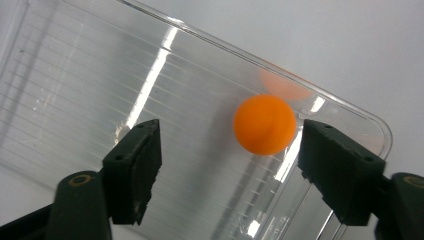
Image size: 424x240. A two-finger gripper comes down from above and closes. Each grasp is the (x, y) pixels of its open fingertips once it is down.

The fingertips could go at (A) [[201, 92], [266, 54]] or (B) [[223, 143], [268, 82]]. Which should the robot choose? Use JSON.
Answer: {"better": "B", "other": "misses"}

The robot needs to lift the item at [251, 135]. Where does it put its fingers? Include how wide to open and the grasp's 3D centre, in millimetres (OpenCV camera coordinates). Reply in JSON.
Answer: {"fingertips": [[238, 158], [280, 86]], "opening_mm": 62, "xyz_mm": [35, 2, 163]}

